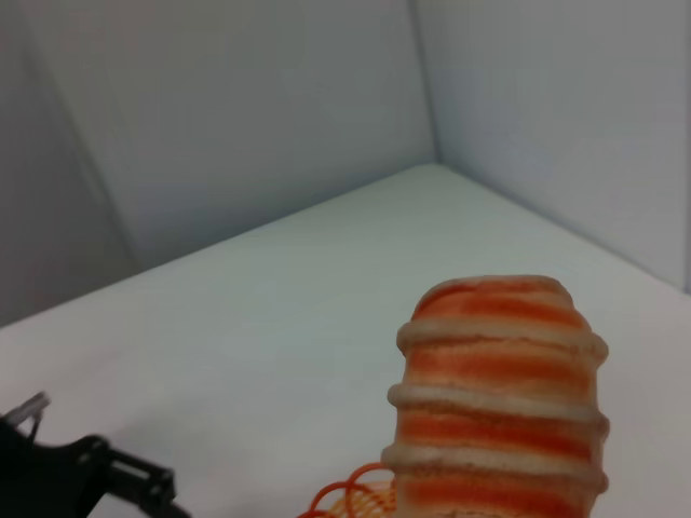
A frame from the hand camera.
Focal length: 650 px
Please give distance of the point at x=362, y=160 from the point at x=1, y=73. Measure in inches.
17.5 in
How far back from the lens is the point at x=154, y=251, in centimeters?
The depth is 81.6 cm.
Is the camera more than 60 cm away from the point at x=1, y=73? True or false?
true
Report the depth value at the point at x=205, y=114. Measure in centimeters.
That's 74.9 cm.
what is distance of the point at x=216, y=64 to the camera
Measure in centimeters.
Maybe 72.7 cm.
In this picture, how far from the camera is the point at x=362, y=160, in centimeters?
Maybe 83.3 cm.
